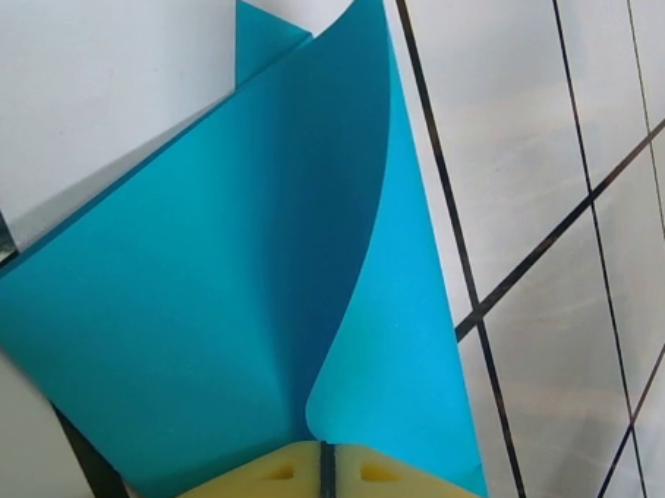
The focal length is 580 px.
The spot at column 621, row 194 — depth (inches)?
9.9

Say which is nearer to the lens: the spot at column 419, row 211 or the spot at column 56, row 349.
spot at column 56, row 349

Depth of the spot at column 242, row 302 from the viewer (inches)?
3.3

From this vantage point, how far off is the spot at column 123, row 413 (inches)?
2.9

